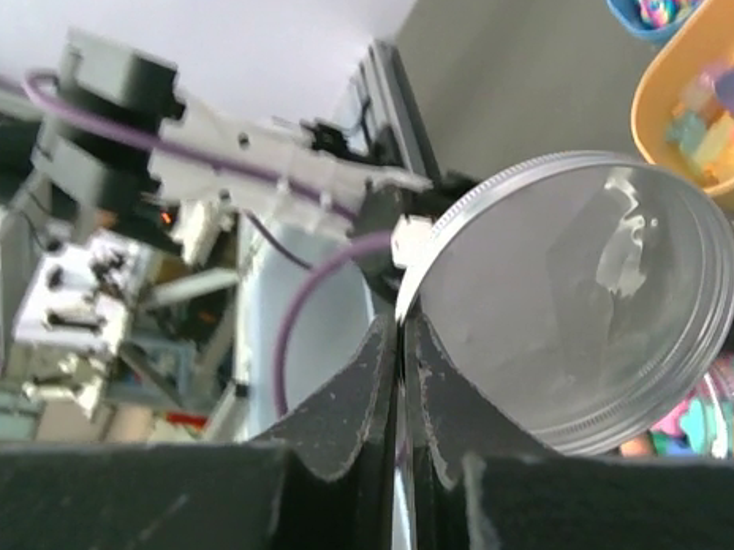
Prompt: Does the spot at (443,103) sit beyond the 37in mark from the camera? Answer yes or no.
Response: no

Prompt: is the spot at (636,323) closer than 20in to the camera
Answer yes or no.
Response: yes

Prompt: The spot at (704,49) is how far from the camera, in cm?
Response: 32.3cm

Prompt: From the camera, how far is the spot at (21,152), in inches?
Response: 43.3in

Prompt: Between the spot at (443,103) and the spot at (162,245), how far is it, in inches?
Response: 48.2in

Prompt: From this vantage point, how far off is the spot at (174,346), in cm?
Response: 394.7cm

